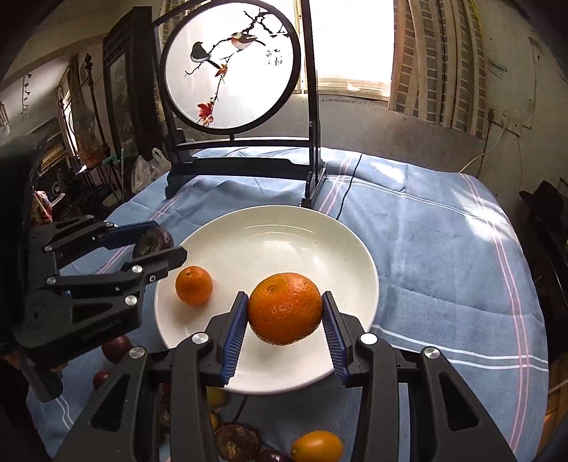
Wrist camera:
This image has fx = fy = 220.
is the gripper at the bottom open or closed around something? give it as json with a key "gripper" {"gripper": "closed around something"}
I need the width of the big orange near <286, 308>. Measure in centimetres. 4
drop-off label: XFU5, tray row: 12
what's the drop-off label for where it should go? XFU5
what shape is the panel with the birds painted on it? round, like a circle
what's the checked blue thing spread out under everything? it's a tablecloth covering the table.
